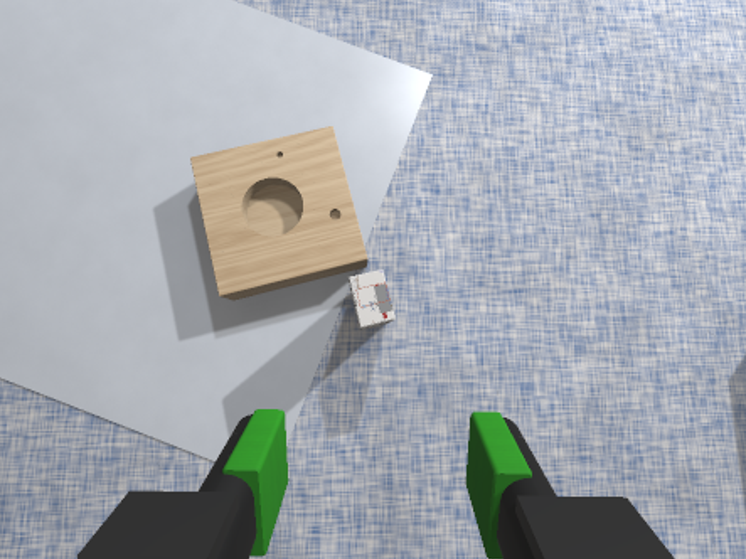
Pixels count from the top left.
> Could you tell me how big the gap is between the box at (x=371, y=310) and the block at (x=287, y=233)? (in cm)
around 2.0 cm
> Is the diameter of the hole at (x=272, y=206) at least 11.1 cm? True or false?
false
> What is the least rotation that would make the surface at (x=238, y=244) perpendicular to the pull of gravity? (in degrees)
around 0°
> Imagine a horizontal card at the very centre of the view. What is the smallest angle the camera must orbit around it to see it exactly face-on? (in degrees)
around 9°
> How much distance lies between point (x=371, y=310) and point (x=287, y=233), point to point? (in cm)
around 11.4 cm
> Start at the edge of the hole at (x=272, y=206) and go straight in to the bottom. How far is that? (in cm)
around 1.7 cm
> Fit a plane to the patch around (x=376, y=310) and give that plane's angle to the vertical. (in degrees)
around 90°
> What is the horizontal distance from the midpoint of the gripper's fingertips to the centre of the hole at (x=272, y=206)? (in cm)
around 16.4 cm
